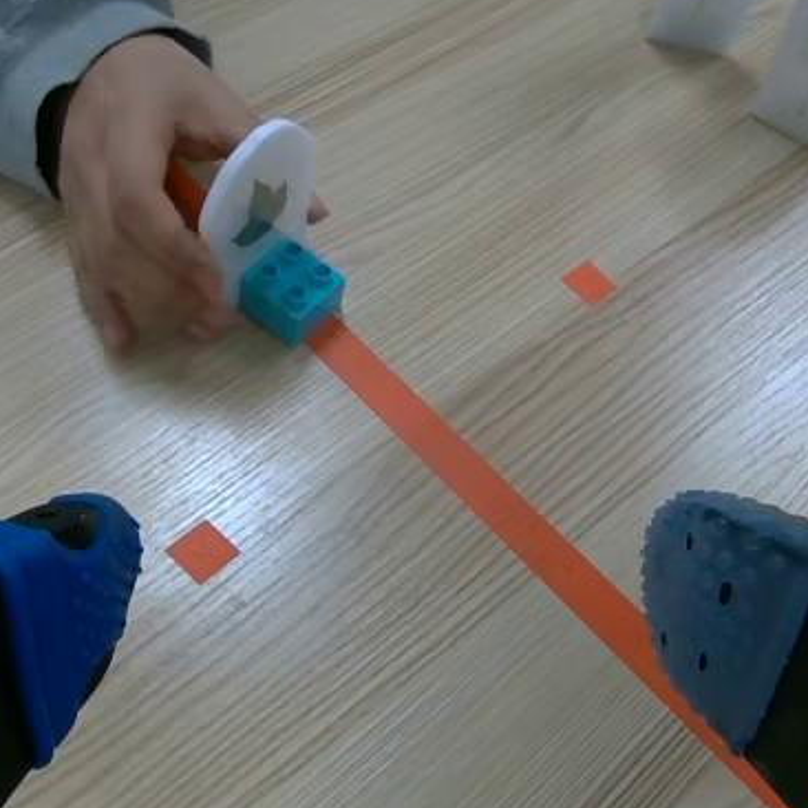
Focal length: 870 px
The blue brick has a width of 36mm.
